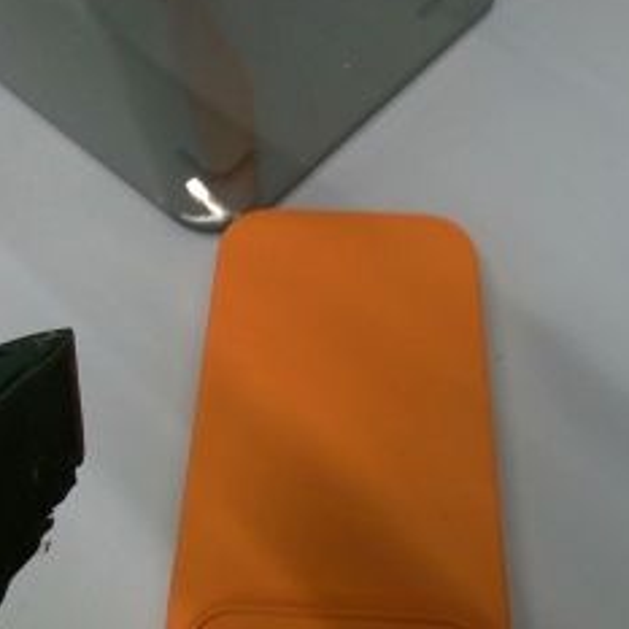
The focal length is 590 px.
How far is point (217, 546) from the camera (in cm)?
13.3
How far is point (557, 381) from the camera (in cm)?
16.2
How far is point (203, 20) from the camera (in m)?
0.118
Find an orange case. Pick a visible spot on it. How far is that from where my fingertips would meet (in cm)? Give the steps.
Where the fingertips would meet: at (353, 339), depth ≈ 11.2 cm
Orange case: at (341, 522), depth ≈ 13.5 cm
Forward = object depth - fingertip depth = 13.5 - 11.2 = 2.3 cm
Right of the fingertips ≈ -0.1 cm
Down from the fingertips ≈ 4.4 cm
Total distance = √(forward² + right² + down²) = √(2.3² + (-0.1)² + 4.4²) = 5.0 cm
